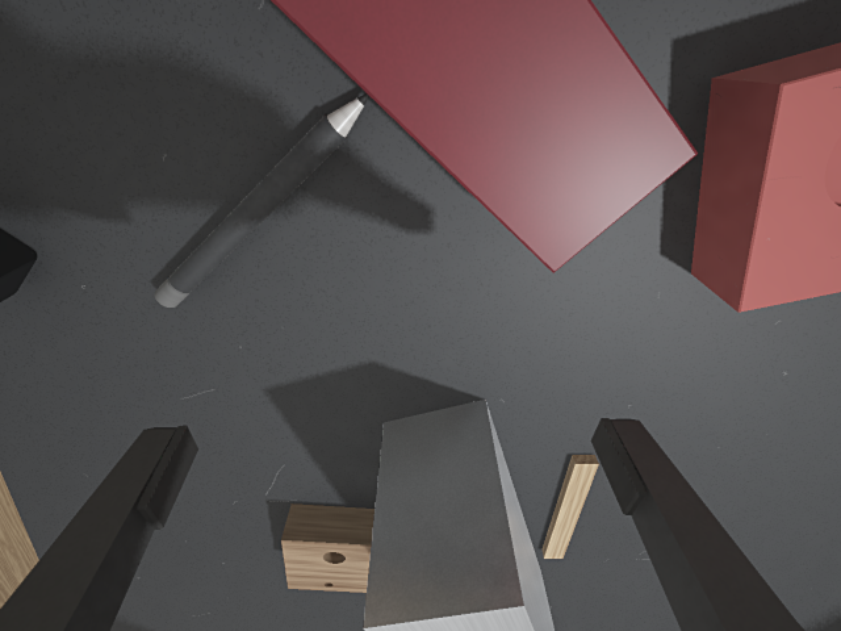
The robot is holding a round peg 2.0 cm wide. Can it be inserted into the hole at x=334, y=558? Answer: No
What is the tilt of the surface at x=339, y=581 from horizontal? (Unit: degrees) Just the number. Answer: 0
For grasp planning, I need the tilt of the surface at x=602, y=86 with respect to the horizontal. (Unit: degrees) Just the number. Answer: 0
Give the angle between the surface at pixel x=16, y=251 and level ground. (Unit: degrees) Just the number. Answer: 90
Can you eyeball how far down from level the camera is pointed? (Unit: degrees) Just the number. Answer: 57
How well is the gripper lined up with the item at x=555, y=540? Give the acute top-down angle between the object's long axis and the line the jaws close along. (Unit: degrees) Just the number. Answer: 89
